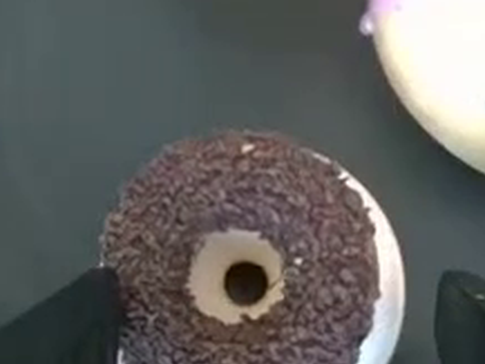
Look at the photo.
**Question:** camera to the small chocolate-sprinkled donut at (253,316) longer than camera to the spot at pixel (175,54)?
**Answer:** no

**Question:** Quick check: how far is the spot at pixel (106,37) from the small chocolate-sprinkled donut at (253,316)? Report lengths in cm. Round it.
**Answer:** 7 cm

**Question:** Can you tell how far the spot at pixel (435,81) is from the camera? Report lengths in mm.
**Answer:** 122 mm

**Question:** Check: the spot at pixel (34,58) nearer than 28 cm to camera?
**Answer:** yes

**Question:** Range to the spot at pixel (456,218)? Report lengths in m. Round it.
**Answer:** 0.14 m

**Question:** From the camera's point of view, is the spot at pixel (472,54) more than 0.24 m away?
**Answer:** no

